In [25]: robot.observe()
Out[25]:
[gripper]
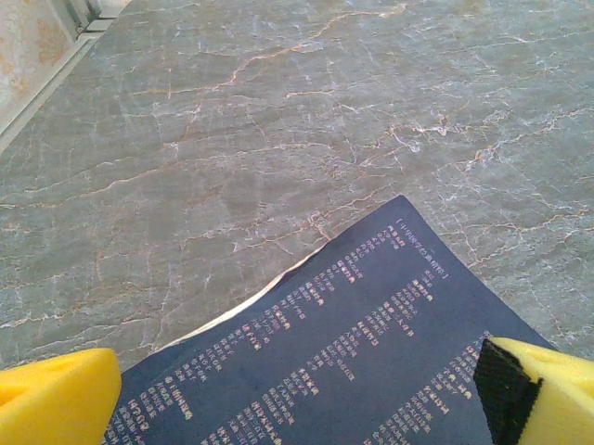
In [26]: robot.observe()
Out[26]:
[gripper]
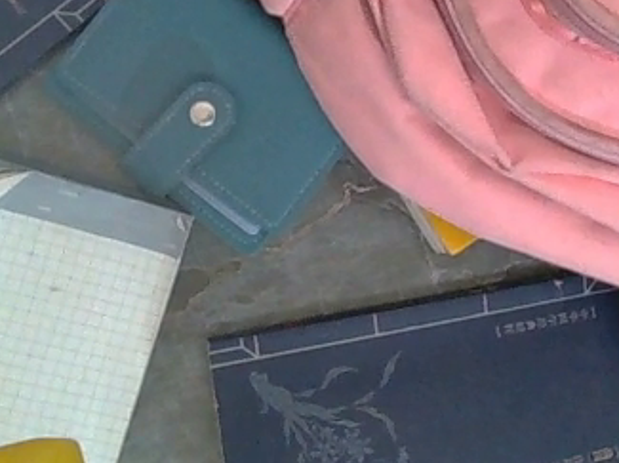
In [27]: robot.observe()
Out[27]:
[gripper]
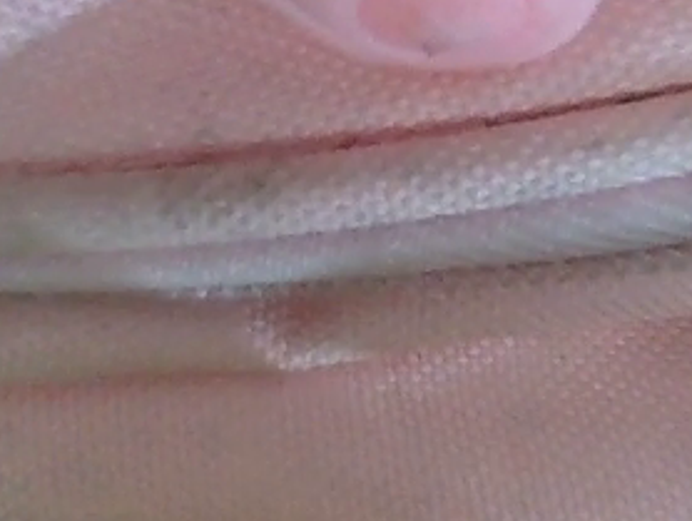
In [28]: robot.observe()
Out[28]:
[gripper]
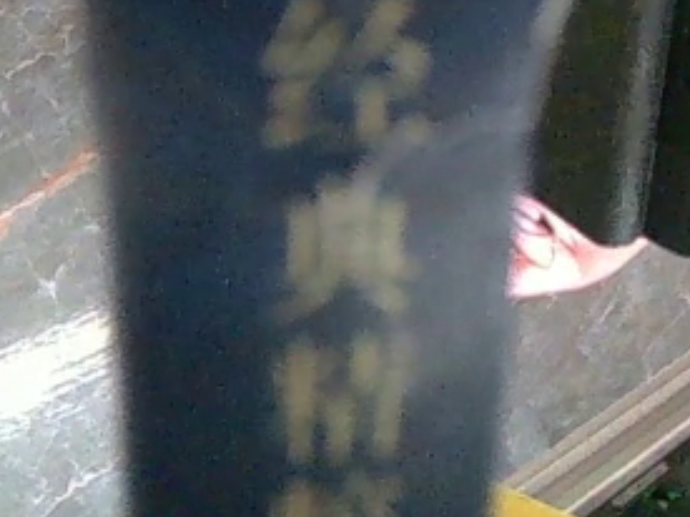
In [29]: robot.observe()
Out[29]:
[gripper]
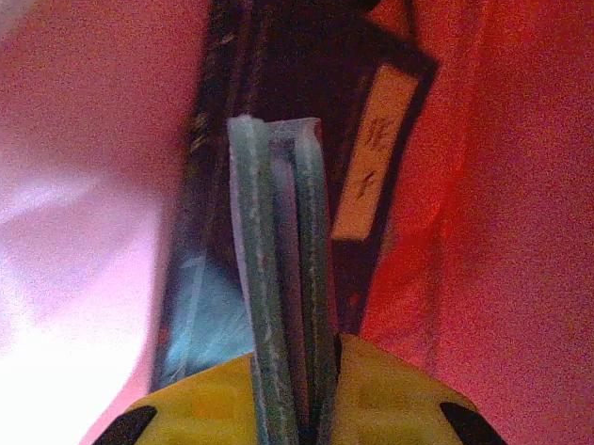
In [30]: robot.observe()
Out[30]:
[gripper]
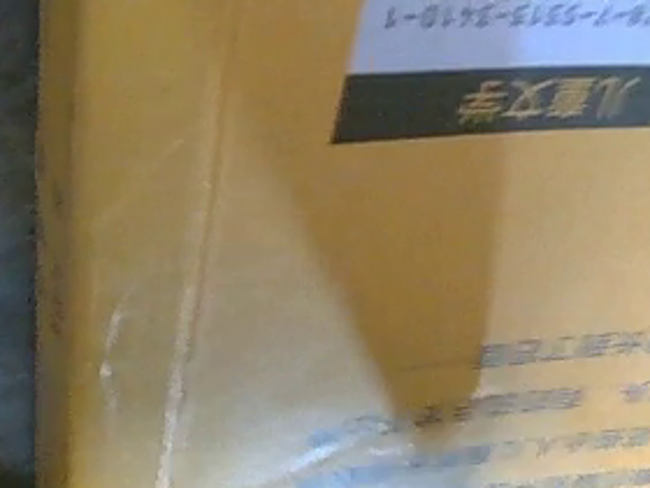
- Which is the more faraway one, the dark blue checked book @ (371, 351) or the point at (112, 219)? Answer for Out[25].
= point at (112, 219)
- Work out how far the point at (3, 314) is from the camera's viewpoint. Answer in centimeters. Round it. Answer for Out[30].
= 8
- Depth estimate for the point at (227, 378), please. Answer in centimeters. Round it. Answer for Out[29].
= 7
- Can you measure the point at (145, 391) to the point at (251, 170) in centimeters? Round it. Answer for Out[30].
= 2
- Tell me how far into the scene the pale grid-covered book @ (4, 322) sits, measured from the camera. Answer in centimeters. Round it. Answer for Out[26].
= 28
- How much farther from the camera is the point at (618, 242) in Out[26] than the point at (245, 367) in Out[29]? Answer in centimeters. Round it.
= 19
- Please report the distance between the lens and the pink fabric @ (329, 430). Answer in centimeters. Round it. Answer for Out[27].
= 7
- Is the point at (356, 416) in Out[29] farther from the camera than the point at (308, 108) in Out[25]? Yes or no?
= No
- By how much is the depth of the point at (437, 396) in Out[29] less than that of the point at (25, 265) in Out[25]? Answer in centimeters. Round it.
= 13
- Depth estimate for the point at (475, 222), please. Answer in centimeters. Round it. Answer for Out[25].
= 19
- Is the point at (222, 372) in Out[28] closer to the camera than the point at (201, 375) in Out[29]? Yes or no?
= Yes
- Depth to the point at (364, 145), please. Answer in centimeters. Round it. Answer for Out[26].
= 26
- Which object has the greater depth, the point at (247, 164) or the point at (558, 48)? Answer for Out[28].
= point at (558, 48)
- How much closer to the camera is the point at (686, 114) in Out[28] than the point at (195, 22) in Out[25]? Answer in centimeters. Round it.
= 19
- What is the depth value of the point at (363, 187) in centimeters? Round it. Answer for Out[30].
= 8
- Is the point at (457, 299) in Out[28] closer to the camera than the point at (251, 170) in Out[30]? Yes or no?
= Yes
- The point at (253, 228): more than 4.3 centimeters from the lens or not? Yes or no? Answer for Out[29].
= Yes
